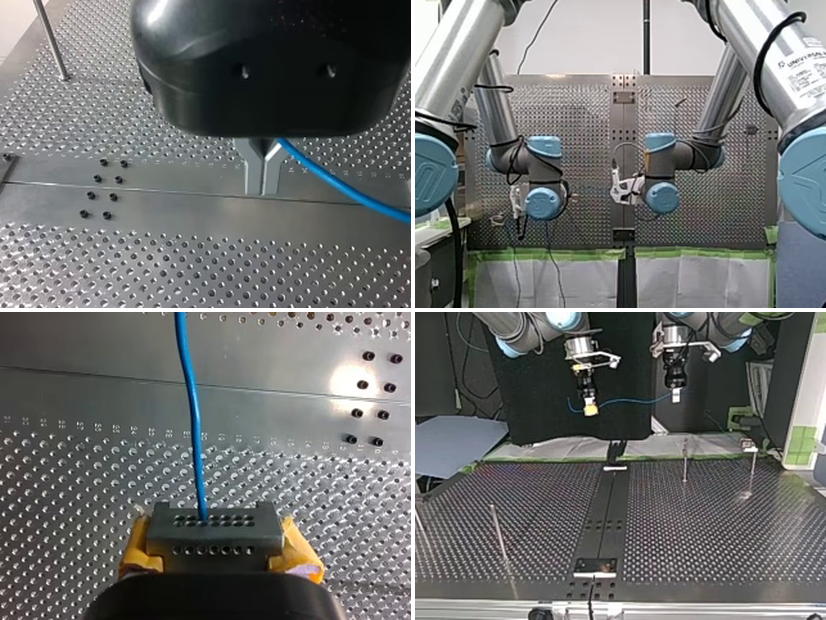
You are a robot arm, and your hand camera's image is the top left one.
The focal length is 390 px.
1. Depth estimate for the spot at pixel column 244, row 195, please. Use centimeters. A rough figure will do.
Roughly 54 centimeters.
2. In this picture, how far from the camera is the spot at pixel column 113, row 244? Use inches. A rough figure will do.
That's 20 inches.
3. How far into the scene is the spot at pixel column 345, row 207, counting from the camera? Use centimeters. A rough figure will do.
About 52 centimeters.
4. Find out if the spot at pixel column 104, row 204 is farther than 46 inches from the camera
Nope.
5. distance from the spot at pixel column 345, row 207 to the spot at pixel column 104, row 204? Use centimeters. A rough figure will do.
approx 33 centimeters
